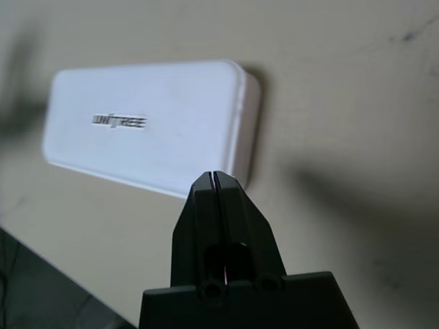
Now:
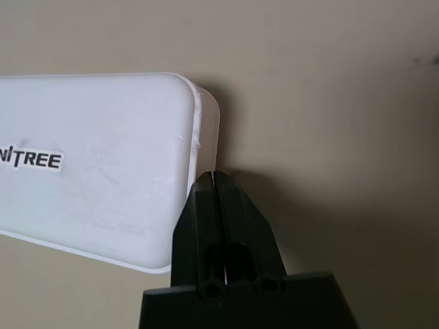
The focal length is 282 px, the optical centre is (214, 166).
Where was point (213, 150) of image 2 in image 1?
[252, 120]
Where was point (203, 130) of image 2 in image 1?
[245, 102]
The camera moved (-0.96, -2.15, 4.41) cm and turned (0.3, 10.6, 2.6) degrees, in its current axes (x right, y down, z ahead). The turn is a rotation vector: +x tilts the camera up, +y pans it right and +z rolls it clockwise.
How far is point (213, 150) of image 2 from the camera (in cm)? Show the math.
Match in image 1: (252, 120)
Lens distortion: small
With the camera's turn undone = (252, 120) rotated by (-0.3, -10.6, -2.6) degrees = (198, 121)
Shift in y = 121 − 150 = -29 px
Pixels from centre = 121 − 166 = -45 px
Depth = (focal length × move down − pixels from centre × move ahead) ÷ shift = (282 × (-2.15) − (-45) × 4.41) ÷ (-29) = (-606.3 − (-198.45)) ÷ (-29) = -407.85 ÷ (-29) = 14.1 cm
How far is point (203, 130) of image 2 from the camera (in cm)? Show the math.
Match in image 1: (245, 102)
Lens distortion: small
With the camera's turn undone = (245, 102) rotated by (-0.3, -10.6, -2.6) degrees = (190, 104)
Shift in y = 104 − 130 = -26 px
Pixels from centre = 104 − 166 = -62 px
Depth = (focal length × move down − pixels from centre × move ahead) ÷ shift = (282 × (-2.15) − (-62) × 4.41) ÷ (-26) = (-606.3 − (-273.42)) ÷ (-26) = -332.88 ÷ (-26) = 12.8 cm
